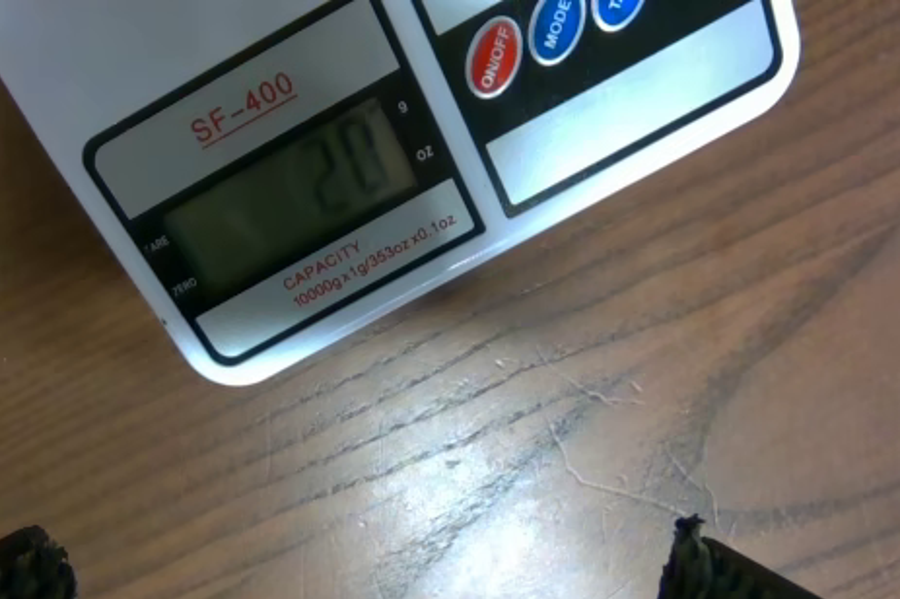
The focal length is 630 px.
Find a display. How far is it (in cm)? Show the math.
Pixel: (251, 224)
Edge pixels: (188, 258), (399, 142)
Size in the image = √((399 − 188)² + (258 − 142)²) = 241 px
Physical size ≈ 5.2 cm
Distance from the camera = focal length × physical size / size in the image = 630 × 5.2 / 241 = 13.6 cm
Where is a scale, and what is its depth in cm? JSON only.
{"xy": [311, 148], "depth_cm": 13.2}
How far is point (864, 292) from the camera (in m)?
0.164
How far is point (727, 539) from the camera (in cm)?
17.9
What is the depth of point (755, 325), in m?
0.165
